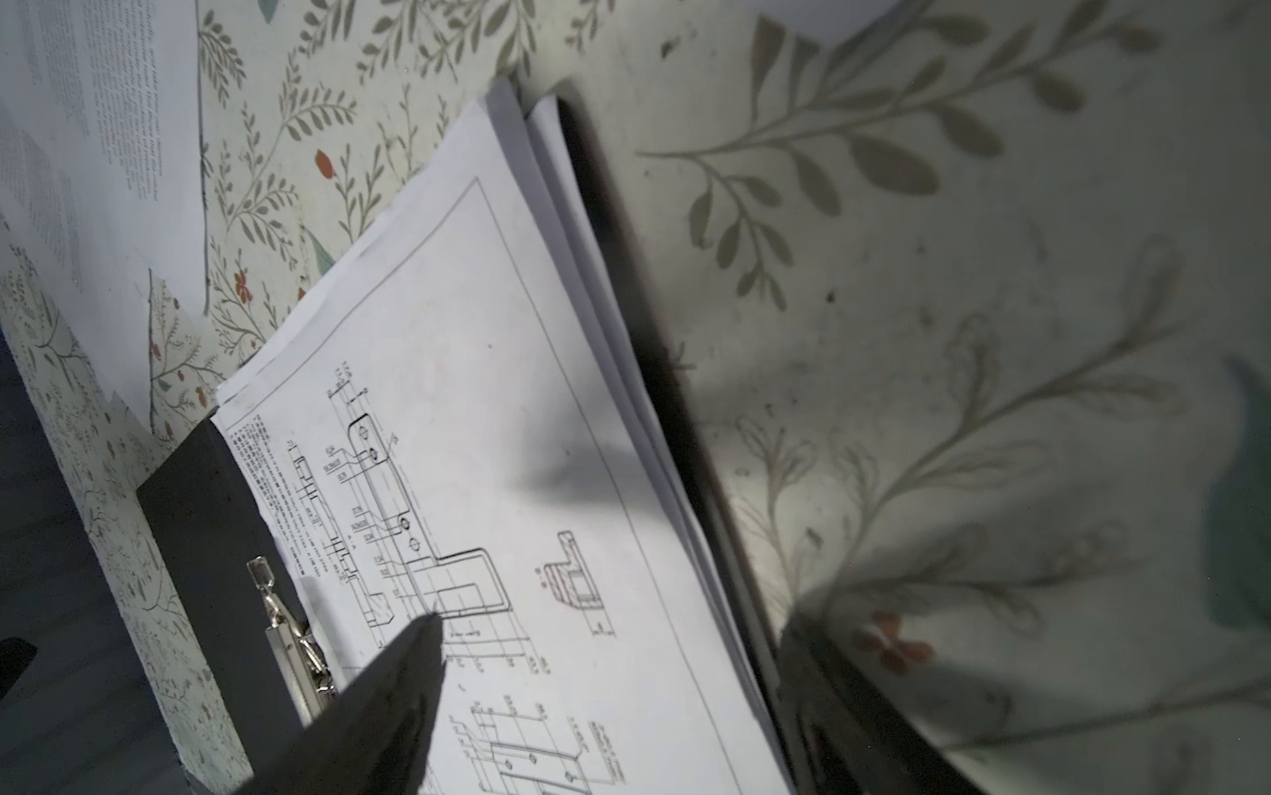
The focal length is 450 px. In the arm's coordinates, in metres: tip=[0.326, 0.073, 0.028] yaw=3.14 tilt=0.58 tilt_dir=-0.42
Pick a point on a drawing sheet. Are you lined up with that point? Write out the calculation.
Drawing sheet: pixel (425, 428)
Where the gripper would land: (642, 596)
Error right in the picture ≈ -0.074 m
Error up in the picture ≈ 0.028 m
Picture right, in the arm's axes = (cos(yaw), sin(yaw)) = (cos(3.14), sin(3.14)) = (-1.000, 0.002)
Picture up, in the arm's axes = (-sin(yaw), cos(yaw)) = (-0.002, -1.000)
Move = error right × picture right + error up × picture up = -0.074 × (-1.000, 0.002) + 0.028 × (-0.002, -1.000) = (0.074, -0.028) m
New position = tip + move = (0.326, 0.073) + (0.074, -0.028) = (0.400, 0.045) m
Distance to move = √(0.074² + (-0.028)²) = 0.079 m
Lined up (within 0.02 m)? 0.079 ≥ 0.02, so no
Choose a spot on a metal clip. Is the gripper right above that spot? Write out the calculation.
Metal clip: pixel (298, 652)
Where the gripper would land: (642, 596)
Error right in the picture ≈ -0.173 m
Error up in the picture ≈ -0.089 m
Picture right, in the arm's axes = (cos(yaw), sin(yaw)) = (cos(3.14), sin(3.14)) = (-1.000, 0.002)
Picture up, in the arm's axes = (-sin(yaw), cos(yaw)) = (-0.002, -1.000)
Move = error right × picture right + error up × picture up = -0.173 × (-1.000, 0.002) + (-0.089) × (-0.002, -1.000) = (0.173, 0.089) m
New position = tip + move = (0.326, 0.073) + (0.173, 0.089) = (0.499, 0.162) m
Distance to move = √(0.173² + 0.089²) = 0.195 m
Lined up (within 0.02 m)? 0.195 ≥ 0.02, so no
